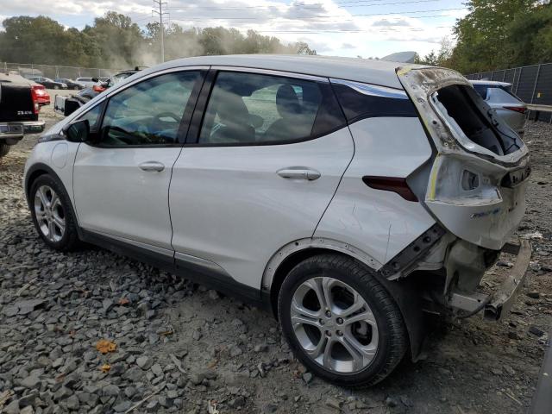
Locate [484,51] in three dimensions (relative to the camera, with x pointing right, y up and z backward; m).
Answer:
(19.36, 14.47, -42.00)

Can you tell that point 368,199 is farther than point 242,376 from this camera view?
No

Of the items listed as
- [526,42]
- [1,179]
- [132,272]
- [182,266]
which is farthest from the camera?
[526,42]

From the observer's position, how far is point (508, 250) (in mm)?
2830

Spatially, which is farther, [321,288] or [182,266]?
[182,266]

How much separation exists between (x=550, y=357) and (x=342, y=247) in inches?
50.6

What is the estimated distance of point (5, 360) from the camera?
2.65 m

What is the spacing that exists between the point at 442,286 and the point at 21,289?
307cm

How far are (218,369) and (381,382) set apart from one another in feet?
3.06

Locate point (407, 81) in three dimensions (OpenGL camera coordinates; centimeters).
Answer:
(67, 64, -229)

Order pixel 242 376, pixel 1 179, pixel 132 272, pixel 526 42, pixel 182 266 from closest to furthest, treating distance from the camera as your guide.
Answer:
pixel 242 376
pixel 182 266
pixel 132 272
pixel 1 179
pixel 526 42

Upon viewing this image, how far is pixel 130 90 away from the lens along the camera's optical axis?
3418 mm

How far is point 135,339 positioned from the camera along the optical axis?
2902 mm

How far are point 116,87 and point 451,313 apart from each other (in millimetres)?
2856

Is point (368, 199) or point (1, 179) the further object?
point (1, 179)

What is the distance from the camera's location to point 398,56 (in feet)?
16.0

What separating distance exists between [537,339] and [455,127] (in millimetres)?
1725

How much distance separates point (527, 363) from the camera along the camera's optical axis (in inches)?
108

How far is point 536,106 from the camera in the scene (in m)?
17.7

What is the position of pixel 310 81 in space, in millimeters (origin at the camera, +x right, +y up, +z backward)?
(190, 699, -2518)

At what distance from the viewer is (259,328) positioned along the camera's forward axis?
3.08 m

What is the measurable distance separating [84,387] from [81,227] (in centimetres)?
166

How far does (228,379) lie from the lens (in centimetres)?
257
